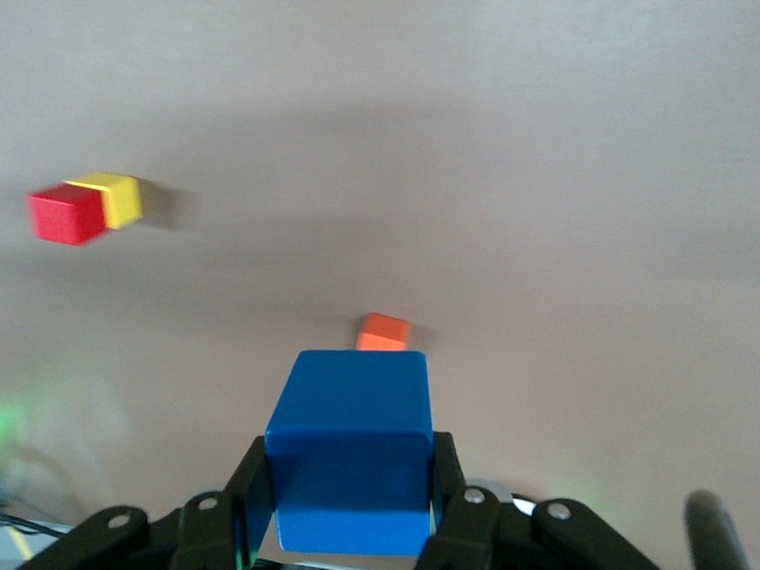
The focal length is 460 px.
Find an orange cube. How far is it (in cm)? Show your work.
Location: (384, 333)
Opposite edges: (360, 331), (409, 333)
Size in the image = √((409 − 360)² + (333 − 331)²) = 49 px
Actual size ≈ 5.8 cm
Depth = focal length × actual size ÷ size in the image = 460 × 5.8 ÷ 49 = 54.4 cm
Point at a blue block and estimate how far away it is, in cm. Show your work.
Location: (349, 432)
Opposite edges: (267, 450), (431, 454)
Size in the image = √((431 − 267)² + (454 − 450)²) = 164 px
Actual size ≈ 4.7 cm
Depth = focal length × actual size ÷ size in the image = 460 × 4.7 ÷ 164 = 13.2 cm
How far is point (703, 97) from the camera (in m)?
0.41
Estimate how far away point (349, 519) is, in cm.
13.6
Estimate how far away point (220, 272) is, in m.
0.58
